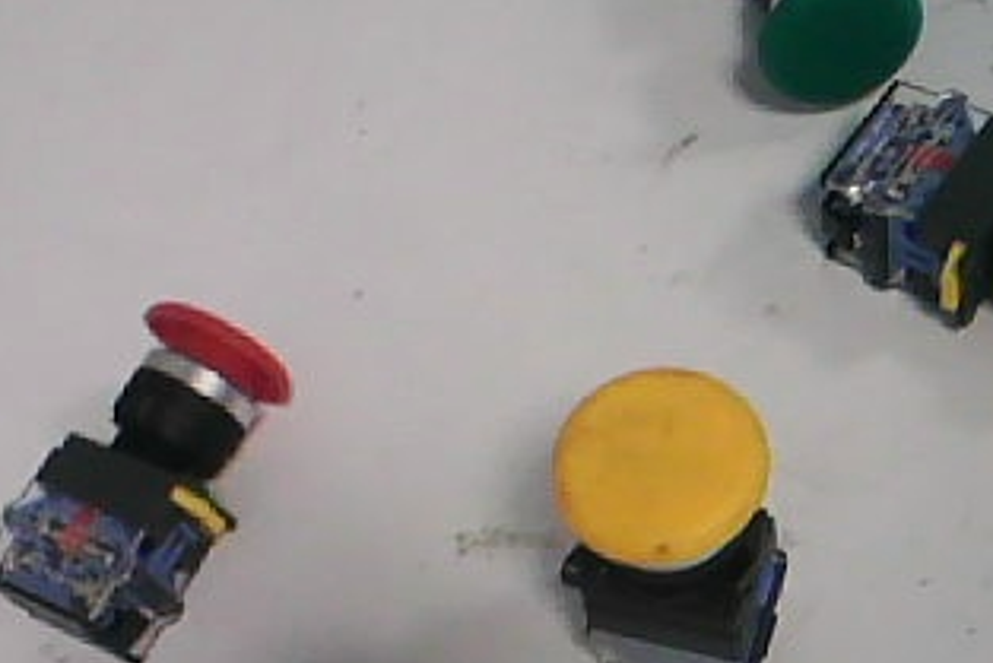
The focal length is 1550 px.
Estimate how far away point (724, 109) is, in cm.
38.0
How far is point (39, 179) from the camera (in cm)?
40.4
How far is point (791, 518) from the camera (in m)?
0.33
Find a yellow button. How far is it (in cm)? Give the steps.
Pixel: (661, 458)
Edge pixels: (556, 469), (769, 469)
Apparent size = 769 - 556 = 213 px
Physical size: about 3.4 cm
Depth = focal length * physical size / apparent size = 1550 * 3.4 / 213 = 24.7 cm
